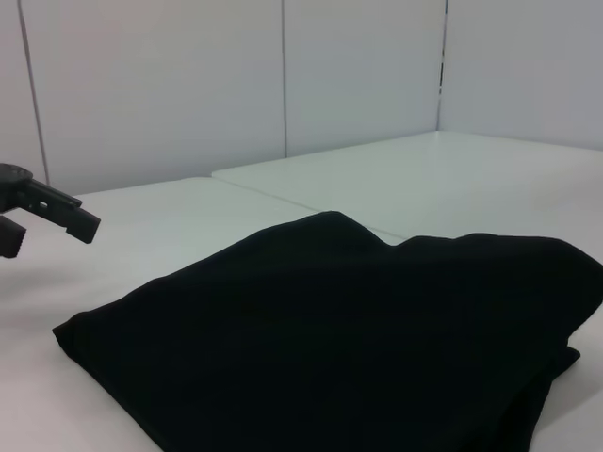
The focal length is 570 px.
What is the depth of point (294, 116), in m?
1.031
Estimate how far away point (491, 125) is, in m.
1.167
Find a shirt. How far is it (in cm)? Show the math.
Position in the image: (358, 330)
Edge pixels: (53, 331), (574, 331)
Apparent span = 574 - 53 = 521 px
True span ≈ 35.3 cm
Depth = focal length · true span / apparent span = 570 · 35.3 / 521 = 38.6 cm
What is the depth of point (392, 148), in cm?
108.1
